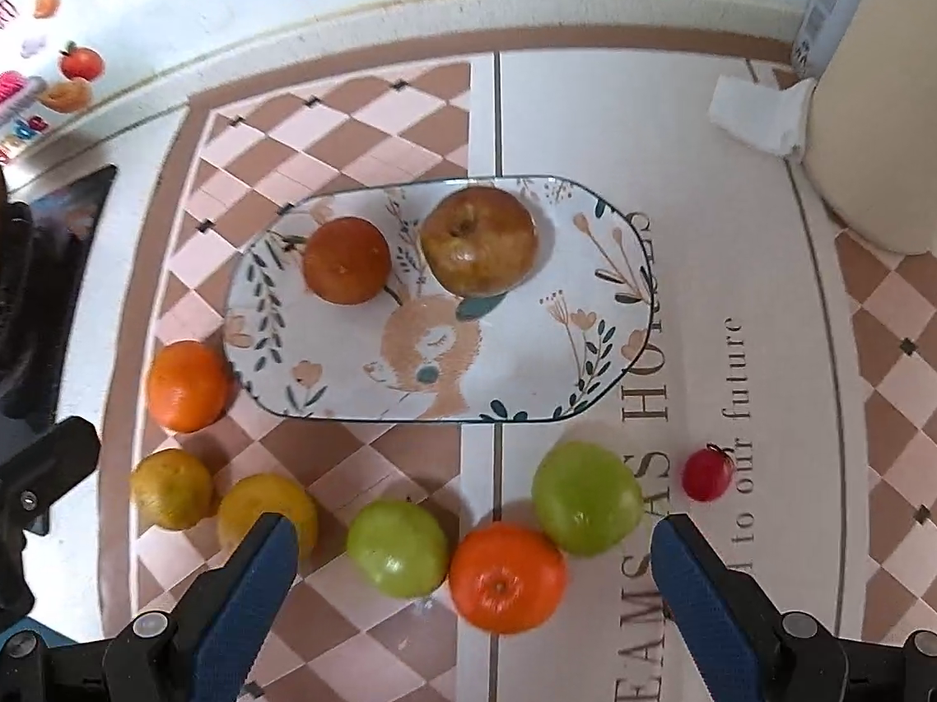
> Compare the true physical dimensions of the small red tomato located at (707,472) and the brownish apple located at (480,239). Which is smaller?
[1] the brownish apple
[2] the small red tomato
2
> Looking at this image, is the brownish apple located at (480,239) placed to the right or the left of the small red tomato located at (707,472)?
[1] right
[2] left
2
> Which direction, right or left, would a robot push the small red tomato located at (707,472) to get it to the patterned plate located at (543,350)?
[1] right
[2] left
2
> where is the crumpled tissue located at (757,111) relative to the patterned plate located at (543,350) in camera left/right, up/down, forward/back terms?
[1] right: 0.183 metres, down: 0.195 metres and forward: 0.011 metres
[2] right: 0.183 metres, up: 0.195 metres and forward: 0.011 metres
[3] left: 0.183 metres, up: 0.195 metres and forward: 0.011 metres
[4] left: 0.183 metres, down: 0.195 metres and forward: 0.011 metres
2
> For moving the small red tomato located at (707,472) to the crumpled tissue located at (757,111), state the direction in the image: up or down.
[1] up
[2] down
1
